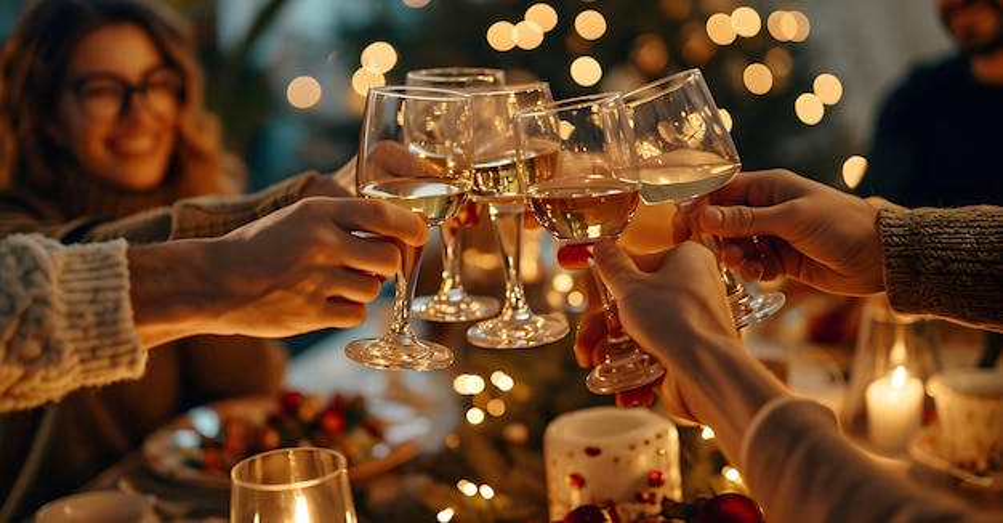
- Next: overall length of the white plate @ (255, 409). (in meters) No need to be exact.
- 0.3 m.
- For this image, determine the depth of the white plate @ (255, 409). (in meters) No need to be exact.
- 1.8 m.
- Would the lit candle @ (894, 409) go between two walls 0.1 m apart? True or false?
- True.
- how far apart the eyeglasses @ (122, 92) and the plate of food @ (285, 429)
(in meters) No need to be exact.
- 0.5 m.
- Between the two, the plate of food @ (285, 429) and the eyeglasses, which is the larger?
- The plate of food.
- If you measured straight from the white plate @ (255, 409) to the lit candle @ (894, 409) with a ruler, what would you get in meters? No need to be exact.
- 0.7 m.
